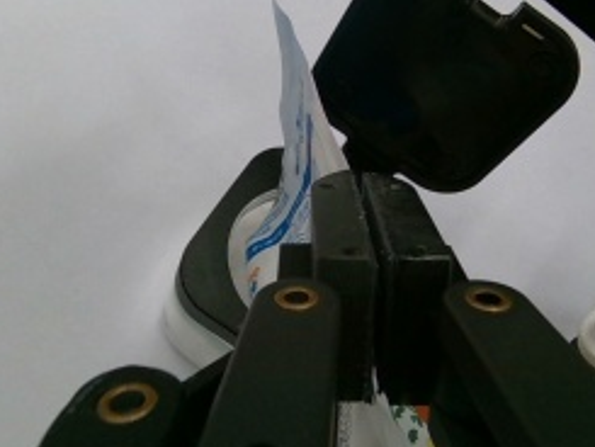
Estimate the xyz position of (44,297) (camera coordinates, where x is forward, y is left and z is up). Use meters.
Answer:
(0.229, 0.109, -0.032)

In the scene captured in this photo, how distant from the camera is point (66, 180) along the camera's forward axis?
25.2 cm

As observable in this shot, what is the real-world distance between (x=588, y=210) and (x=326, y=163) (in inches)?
11.57

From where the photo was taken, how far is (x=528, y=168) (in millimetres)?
352

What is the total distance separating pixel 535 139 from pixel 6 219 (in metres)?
0.33

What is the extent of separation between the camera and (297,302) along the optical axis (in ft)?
0.26

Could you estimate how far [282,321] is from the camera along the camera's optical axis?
2.79 inches

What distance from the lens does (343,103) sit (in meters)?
0.19

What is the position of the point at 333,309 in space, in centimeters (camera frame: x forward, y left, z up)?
(7.3, -0.5, -1.2)

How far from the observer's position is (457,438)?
0.248ft

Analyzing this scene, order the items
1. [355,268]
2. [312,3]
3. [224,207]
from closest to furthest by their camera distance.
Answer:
[355,268], [224,207], [312,3]

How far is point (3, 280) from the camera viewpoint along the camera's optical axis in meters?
0.23

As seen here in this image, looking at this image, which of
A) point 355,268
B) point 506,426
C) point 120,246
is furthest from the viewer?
point 120,246

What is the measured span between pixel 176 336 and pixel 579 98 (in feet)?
1.15

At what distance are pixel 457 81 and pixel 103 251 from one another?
0.17 meters

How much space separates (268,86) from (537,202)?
191mm

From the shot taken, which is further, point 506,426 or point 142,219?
point 142,219

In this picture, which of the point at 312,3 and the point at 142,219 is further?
the point at 312,3

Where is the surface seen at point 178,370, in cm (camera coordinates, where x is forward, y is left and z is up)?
(23.4, 5.2, -6.5)

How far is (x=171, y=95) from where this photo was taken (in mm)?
288

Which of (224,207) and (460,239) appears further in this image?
(460,239)

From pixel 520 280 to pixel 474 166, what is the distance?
0.16 metres

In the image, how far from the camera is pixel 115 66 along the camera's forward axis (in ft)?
0.94
